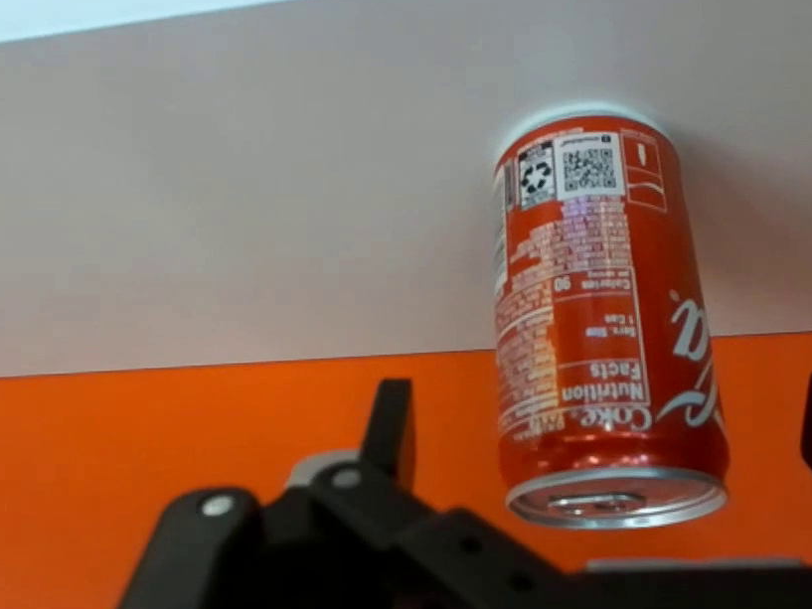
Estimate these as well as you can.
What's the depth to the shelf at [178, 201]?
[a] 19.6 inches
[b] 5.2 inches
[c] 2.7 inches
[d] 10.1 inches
[d] 10.1 inches
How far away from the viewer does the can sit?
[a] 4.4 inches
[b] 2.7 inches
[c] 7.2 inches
[c] 7.2 inches
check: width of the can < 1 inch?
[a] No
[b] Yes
[a] No
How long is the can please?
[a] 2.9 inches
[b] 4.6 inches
[b] 4.6 inches
